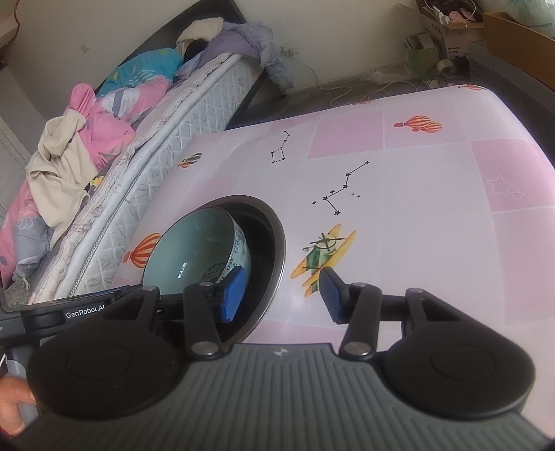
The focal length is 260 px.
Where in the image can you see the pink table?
(416, 208)

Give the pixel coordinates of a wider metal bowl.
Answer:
[274,222]

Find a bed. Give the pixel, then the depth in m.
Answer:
[146,167], 0.712 m

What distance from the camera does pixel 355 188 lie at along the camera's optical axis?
0.26 m

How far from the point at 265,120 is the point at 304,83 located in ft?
1.28

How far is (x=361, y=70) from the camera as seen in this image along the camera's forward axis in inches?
55.53

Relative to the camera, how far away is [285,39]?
1.37 m

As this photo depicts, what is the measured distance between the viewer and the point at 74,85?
183.0 centimetres

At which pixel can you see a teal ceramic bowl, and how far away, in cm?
(194, 250), 25.0 cm

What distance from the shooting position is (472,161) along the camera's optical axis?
0.678ft

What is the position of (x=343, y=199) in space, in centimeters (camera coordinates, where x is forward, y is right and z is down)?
(25.7, 6.3, -1.3)

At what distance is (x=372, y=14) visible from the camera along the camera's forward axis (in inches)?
43.43

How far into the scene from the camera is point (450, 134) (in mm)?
241

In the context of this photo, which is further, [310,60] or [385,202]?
[310,60]

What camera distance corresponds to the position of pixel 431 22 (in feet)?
2.84

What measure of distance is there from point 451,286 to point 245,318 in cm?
15.2

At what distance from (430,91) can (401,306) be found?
0.36 metres

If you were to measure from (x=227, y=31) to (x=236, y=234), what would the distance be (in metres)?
1.47

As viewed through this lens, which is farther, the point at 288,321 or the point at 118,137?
the point at 118,137

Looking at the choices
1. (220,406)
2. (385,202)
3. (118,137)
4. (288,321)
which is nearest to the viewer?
(220,406)

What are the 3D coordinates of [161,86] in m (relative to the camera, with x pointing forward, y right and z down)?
(1.095, -0.599, -0.627)
